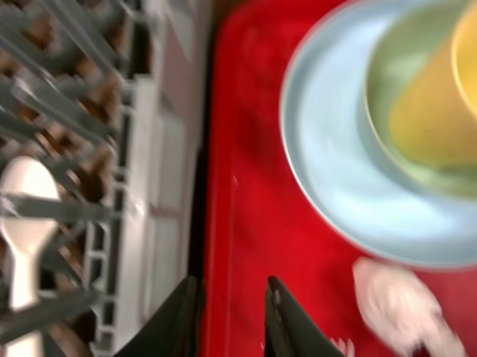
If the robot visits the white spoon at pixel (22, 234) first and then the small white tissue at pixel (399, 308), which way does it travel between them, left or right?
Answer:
Right
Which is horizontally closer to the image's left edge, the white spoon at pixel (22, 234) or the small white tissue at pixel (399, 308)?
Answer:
The white spoon
